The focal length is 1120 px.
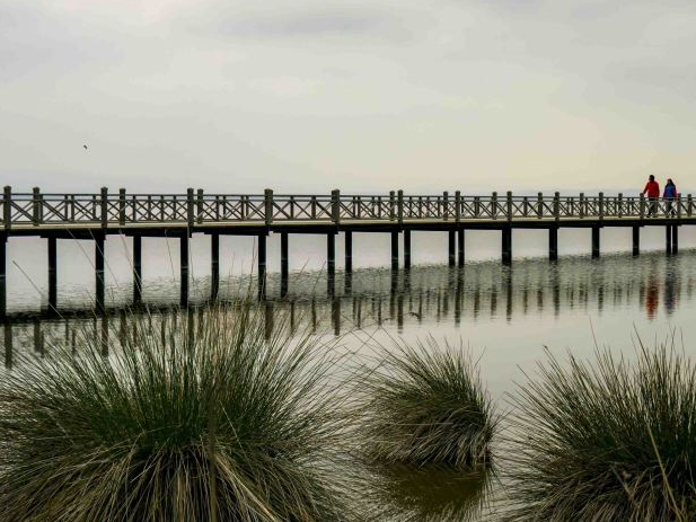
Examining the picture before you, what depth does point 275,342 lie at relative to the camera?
7.39m

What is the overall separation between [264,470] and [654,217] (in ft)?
151

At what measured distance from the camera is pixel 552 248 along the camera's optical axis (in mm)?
45937

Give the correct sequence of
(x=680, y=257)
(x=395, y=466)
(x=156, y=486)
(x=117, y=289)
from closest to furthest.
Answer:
(x=156, y=486), (x=395, y=466), (x=117, y=289), (x=680, y=257)

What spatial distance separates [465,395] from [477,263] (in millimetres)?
32800

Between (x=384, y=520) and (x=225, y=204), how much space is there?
96.4 ft

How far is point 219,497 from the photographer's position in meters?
6.83

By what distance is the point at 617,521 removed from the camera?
711cm

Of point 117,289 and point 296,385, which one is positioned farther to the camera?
point 117,289

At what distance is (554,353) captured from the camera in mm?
17564

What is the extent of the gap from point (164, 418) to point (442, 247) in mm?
59703

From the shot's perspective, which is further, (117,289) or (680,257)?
(680,257)

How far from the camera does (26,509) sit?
6.80 m

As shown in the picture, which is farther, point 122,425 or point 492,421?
point 492,421

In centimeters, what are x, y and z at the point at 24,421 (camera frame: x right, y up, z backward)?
(-206, -102, -704)

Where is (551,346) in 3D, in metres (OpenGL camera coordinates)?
(3.32, -1.41, -18.60)

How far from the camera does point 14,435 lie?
23.1 ft

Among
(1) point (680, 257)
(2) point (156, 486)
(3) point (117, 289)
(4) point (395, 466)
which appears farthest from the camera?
(1) point (680, 257)

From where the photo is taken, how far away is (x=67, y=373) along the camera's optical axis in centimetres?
700

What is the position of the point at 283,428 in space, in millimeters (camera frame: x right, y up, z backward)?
(-412, -1073, -7161)

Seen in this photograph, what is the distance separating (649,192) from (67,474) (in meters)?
46.5

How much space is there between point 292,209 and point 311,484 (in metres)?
31.5

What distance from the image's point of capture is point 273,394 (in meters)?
7.15
